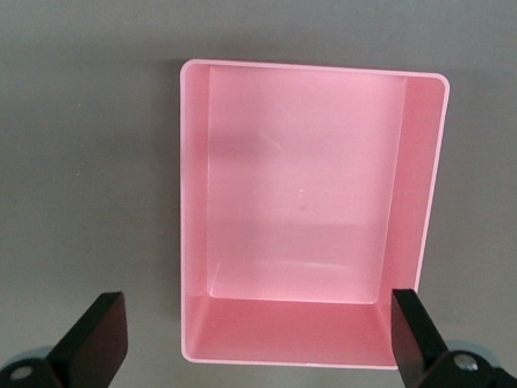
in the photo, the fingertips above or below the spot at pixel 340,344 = above
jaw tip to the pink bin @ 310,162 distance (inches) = 14
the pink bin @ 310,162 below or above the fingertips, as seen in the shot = above
